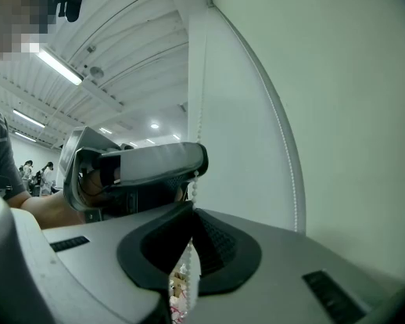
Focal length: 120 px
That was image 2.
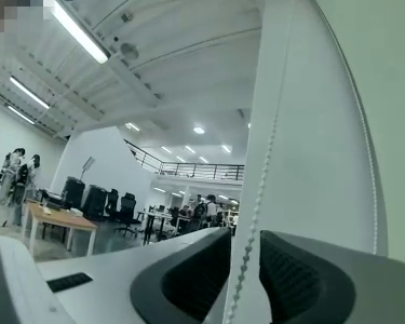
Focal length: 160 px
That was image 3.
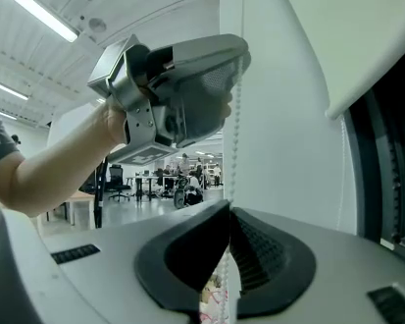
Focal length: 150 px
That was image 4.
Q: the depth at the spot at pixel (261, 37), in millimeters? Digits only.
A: 260
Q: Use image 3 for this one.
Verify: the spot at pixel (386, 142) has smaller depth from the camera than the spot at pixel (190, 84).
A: yes
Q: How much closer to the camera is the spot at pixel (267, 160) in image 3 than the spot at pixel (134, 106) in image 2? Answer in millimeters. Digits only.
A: 1560
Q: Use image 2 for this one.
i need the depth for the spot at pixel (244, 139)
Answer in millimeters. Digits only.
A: 245
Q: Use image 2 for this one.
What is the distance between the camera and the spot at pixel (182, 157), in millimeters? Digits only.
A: 102
